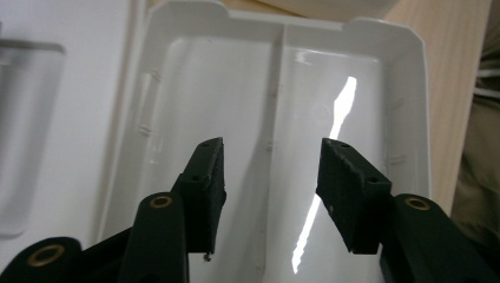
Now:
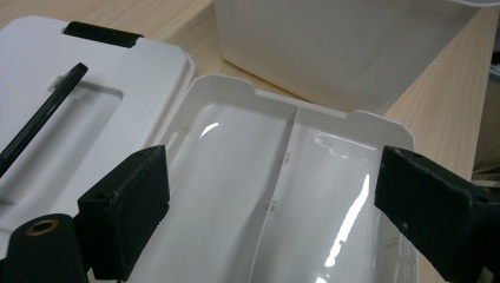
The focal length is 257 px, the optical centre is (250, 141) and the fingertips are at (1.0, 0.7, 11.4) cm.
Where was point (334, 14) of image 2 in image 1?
out of view
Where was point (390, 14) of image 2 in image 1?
out of view
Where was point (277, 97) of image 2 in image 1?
[257, 16]
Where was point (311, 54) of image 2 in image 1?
out of view
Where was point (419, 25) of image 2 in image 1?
out of view
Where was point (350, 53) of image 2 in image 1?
out of view
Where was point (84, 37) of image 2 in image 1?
out of view
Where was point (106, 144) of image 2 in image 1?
[67, 116]
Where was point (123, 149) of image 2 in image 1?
[89, 118]
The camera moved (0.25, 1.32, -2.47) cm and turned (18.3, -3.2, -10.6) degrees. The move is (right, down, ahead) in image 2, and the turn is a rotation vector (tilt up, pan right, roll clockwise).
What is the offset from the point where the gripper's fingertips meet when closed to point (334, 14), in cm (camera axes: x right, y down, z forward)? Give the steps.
In image 1: out of view, so can't triangulate
Depth ≈ 15.2 cm
Right of the camera = (x - centre x) · depth / focal length = (334 - 250) · 15.2 / 257 = 5.0 cm
Down from the camera = (y - centre y) · depth / focal length = (14 - 141) · 15.2 / 257 = -7.5 cm
Offset = (right, down, depth) - fingertips = (5.0, -7.5, 15.2) - (1.0, 0.7, 11.4) = (4.0, -8.2, 3.8) cm
Between the fingers? no
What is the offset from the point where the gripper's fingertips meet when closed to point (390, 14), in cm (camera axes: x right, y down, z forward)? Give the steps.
In image 1: out of view, so can't triangulate
Depth ≈ 13.4 cm
Right of the camera = (x - centre x) · depth / focal length = (390 - 250) · 13.4 / 257 = 7.3 cm
Down from the camera = (y - centre y) · depth / focal length = (14 - 141) · 13.4 / 257 = -6.6 cm
Offset = (right, down, depth) - fingertips = (7.3, -6.6, 13.4) - (1.0, 0.7, 11.4) = (6.3, -7.3, 2.0) cm
Between the fingers? no
